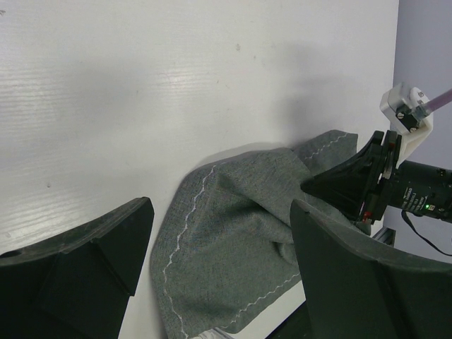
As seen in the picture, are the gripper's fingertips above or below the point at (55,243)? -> above
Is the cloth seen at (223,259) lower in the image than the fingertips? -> yes
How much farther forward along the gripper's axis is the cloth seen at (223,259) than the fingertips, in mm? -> 58mm
